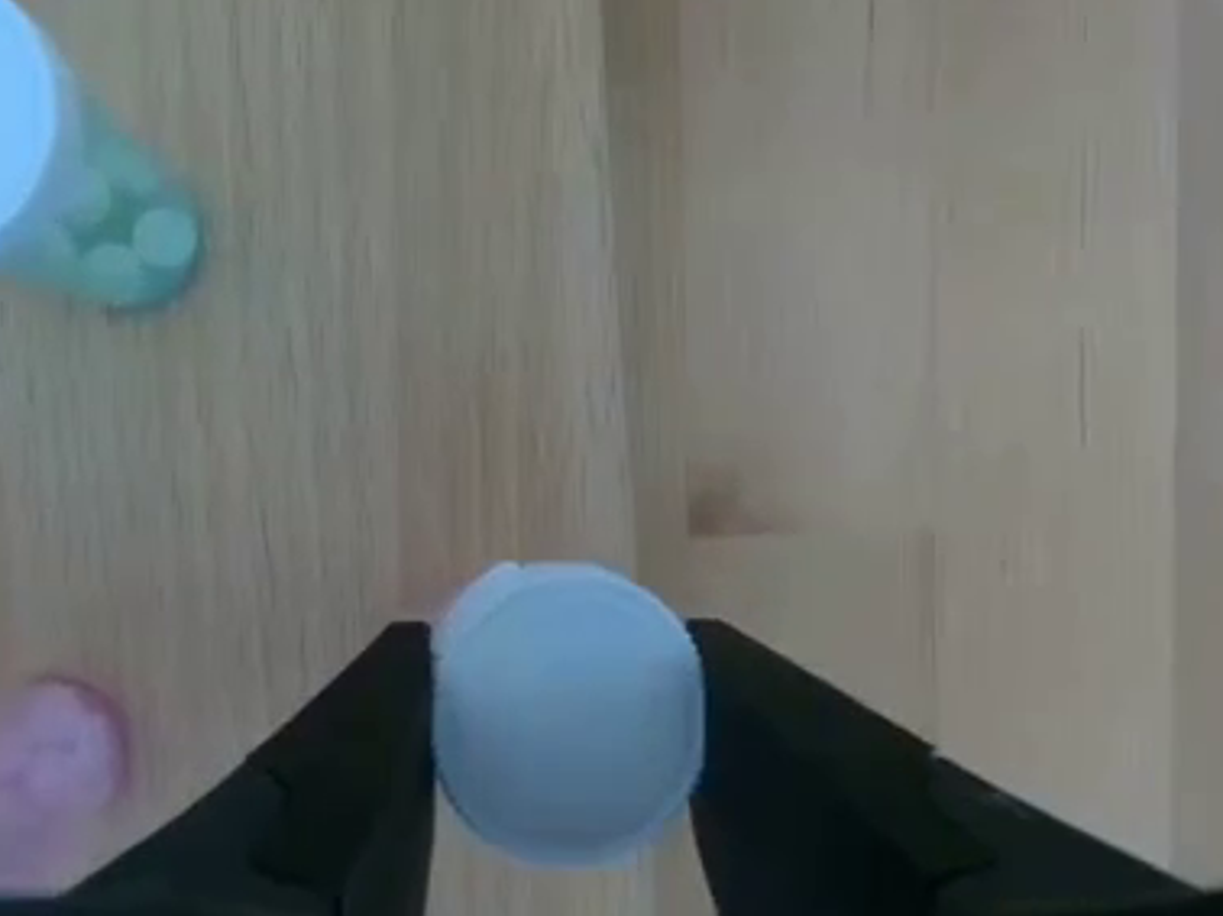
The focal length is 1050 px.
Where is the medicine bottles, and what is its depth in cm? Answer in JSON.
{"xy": [561, 710], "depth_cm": 9.1}
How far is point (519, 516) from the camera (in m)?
0.155
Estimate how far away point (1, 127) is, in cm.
9.0
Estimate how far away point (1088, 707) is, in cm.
20.2
